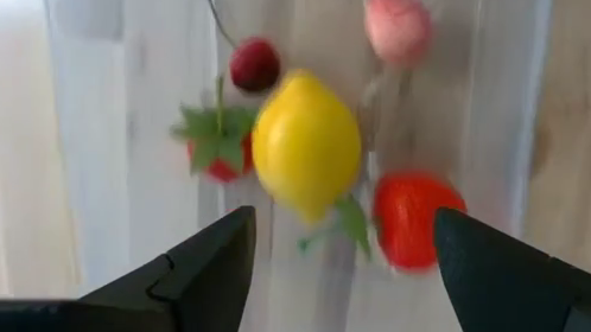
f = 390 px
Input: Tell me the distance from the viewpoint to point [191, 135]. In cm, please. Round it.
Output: 18
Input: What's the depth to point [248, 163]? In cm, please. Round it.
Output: 18
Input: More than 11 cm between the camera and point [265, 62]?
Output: yes
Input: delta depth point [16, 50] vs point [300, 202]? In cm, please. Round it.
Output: 6
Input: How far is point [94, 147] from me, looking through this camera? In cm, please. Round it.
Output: 22
